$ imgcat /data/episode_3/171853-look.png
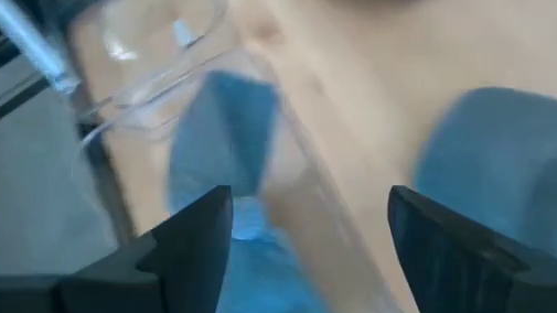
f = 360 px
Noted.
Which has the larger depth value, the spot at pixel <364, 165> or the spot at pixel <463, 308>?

The spot at pixel <364, 165>.

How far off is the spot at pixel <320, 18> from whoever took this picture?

374mm.

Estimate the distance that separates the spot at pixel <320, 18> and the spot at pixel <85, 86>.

298mm.

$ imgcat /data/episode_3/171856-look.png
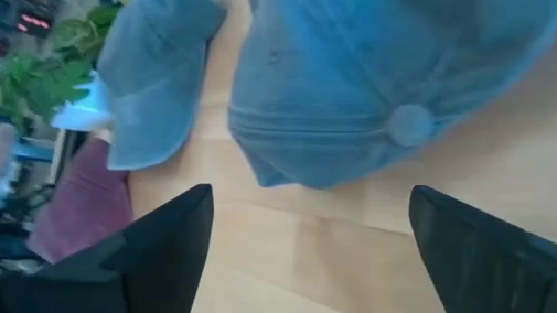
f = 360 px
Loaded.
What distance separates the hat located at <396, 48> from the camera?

149mm.

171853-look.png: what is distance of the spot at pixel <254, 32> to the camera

392mm.

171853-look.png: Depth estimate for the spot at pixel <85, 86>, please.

444mm.

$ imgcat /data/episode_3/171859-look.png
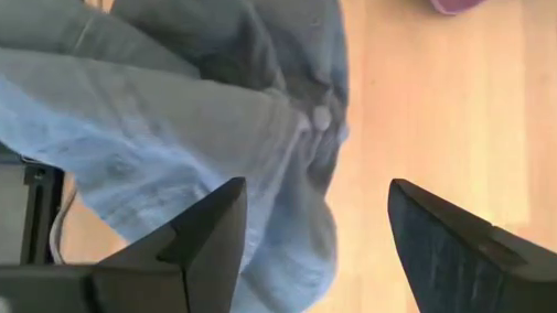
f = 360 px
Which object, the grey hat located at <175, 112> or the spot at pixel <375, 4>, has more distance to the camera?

The spot at pixel <375, 4>.

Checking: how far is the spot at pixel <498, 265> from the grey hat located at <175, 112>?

120mm.

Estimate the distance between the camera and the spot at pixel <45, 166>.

316mm.

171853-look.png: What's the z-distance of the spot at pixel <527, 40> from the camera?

308mm.

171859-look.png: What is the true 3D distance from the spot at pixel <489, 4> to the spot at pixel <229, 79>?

366mm.

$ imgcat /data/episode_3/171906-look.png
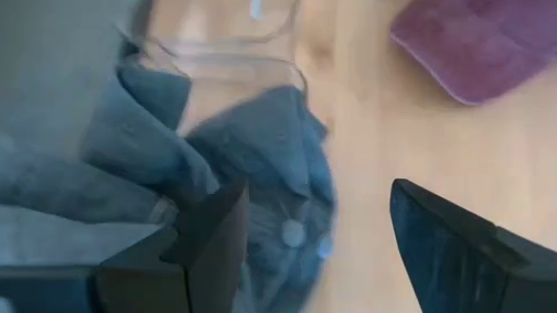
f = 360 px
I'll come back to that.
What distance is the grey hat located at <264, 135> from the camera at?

238mm.

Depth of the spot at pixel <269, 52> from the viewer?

410mm.

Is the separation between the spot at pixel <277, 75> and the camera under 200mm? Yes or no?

No.

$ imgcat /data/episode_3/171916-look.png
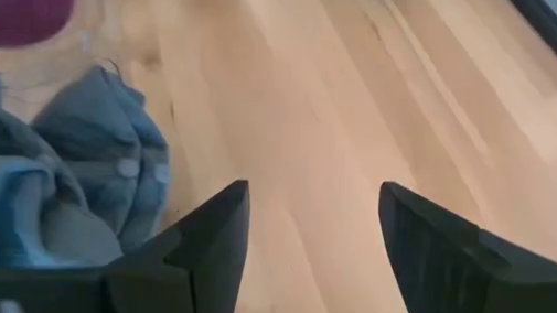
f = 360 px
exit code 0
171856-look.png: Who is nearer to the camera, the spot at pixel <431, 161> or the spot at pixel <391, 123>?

The spot at pixel <391, 123>.

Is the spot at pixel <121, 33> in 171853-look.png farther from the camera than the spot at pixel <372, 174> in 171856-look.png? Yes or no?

Yes.

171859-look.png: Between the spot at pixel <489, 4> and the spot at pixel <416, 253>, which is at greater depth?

The spot at pixel <489, 4>.

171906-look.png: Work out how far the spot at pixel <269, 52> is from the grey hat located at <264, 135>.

202mm.

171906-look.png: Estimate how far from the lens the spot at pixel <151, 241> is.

70mm.

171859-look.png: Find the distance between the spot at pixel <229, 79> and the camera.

185mm.

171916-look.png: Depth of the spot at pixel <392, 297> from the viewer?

350mm.

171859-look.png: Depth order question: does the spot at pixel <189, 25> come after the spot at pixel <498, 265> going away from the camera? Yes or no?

Yes.

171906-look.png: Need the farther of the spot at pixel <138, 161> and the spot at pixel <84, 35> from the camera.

The spot at pixel <84, 35>.

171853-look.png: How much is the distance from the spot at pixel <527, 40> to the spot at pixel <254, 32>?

265mm.

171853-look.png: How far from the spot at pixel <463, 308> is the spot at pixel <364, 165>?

255mm.

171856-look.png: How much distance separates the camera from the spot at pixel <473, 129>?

161mm.

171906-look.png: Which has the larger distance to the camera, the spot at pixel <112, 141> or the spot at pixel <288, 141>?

The spot at pixel <288, 141>.

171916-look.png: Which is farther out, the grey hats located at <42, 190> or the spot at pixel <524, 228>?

The spot at pixel <524, 228>.

